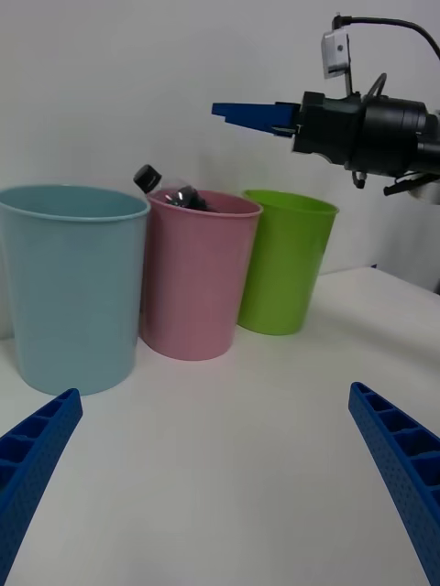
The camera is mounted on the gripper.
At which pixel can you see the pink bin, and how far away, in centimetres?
(197, 275), 44.2 cm
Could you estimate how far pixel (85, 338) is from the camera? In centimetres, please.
I'd estimate 38.3 cm.
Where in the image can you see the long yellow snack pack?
The camera can't see the long yellow snack pack from here.
